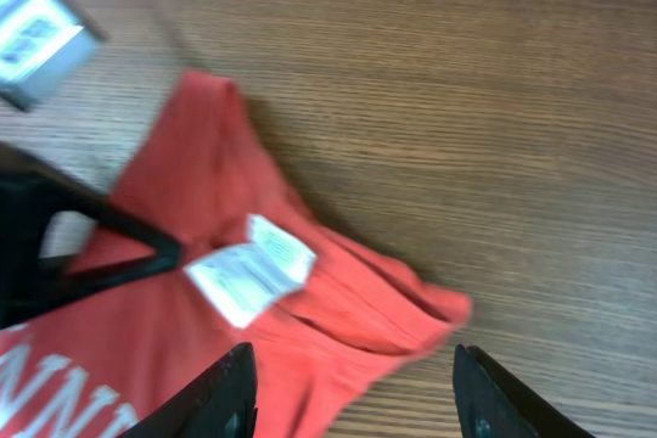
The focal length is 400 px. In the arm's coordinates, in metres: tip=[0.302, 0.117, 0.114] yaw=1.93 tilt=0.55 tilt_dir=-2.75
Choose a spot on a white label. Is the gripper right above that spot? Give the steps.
White label: at (254, 271)
Going straight down, the gripper lands at: (368, 309)
Offset right in the image ≈ -0.062 m
Offset up in the image ≈ 0.019 m
Image right, in the arm's axes = (cos(yaw), sin(yaw)) = (cos(1.93), sin(1.93)) = (-0.352, 0.936)
Image up, in the arm's axes = (-sin(yaw), cos(yaw)) = (-0.936, -0.352)
Move = offset right × image right + offset up × image up = -0.062 × (-0.352, 0.936) + 0.019 × (-0.936, -0.352) = (0.004, -0.065) m
New position = tip + move = (0.302, 0.117) + (0.004, -0.065) = (0.306, 0.052) m
Length of the move = √(0.004² + (-0.065)²) = 0.065 m
Lined up (within 0.02 m)? 0.065 ≥ 0.02, so no
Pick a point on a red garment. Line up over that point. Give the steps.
Red garment: at (117, 348)
Going straight down, the gripper lands at: (368, 309)
Offset right in the image ≈ -0.138 m
Offset up in the image ≈ -0.023 m
Image right, in the arm's axes = (cos(yaw), sin(yaw)) = (cos(1.93), sin(1.93)) = (-0.352, 0.936)
Image up, in the arm's axes = (-sin(yaw), cos(yaw)) = (-0.936, -0.352)
Move = offset right × image right + offset up × image up = -0.138 × (-0.352, 0.936) + (-0.023) × (-0.936, -0.352) = (0.070, -0.121) m
New position = tip + move = (0.302, 0.117) + (0.070, -0.121) = (0.372, -0.004) m
Length of the move = √(0.070² + (-0.121)²) = 0.140 m
Already lined up (within 0.02 m)? 0.140 ≥ 0.02, so no
